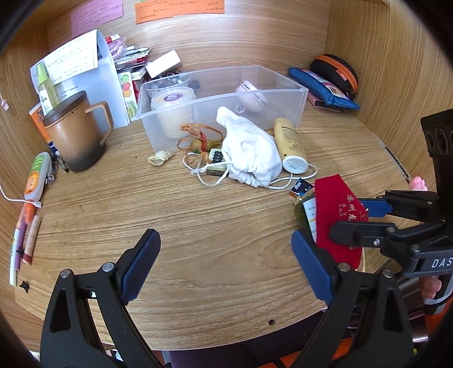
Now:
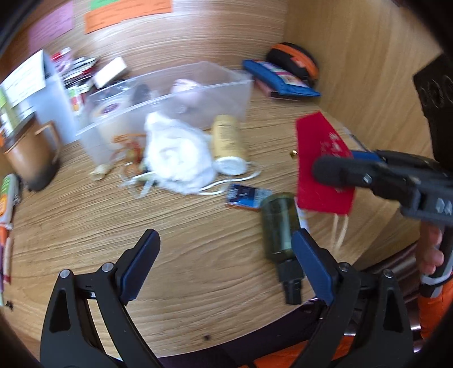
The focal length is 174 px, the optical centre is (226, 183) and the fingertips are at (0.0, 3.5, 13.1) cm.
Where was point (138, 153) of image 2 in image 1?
[203, 143]
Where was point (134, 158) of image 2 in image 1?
[199, 147]
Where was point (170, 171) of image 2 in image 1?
[246, 163]
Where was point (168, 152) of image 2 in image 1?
[244, 145]
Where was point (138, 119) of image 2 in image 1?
[206, 111]
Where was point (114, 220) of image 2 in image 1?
[177, 206]
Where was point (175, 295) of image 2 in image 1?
[244, 281]
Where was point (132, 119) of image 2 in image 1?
[198, 110]
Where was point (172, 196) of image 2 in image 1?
[241, 187]
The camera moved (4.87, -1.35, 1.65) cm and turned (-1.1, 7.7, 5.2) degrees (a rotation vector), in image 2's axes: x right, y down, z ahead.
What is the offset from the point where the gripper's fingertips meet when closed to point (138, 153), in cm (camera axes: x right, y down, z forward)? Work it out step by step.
In image 1: (203, 143)
Lens distortion: too large to triangulate
Estimated depth ≈ 20.2 cm
Right of the camera ≈ -11.3 cm
Down from the camera ≈ -3.9 cm
From the fingertips = (right, down, depth) - fingertips = (-11.3, -3.9, 20.2) - (0.0, 3.5, 13.1) = (-11.3, -7.4, 7.1) cm
Is that point where the fingertips would close? no
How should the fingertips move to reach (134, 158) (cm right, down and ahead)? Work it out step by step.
In image 1: (199, 147)
Lens distortion: too large to triangulate
Estimated depth ≈ 20.1 cm
Right of the camera ≈ -11.9 cm
Down from the camera ≈ -3.3 cm
From the fingertips = (right, down, depth) - fingertips = (-11.9, -3.3, 20.1) - (0.0, 3.5, 13.1) = (-11.9, -6.8, 7.0) cm
Is that point where the fingertips would close? no
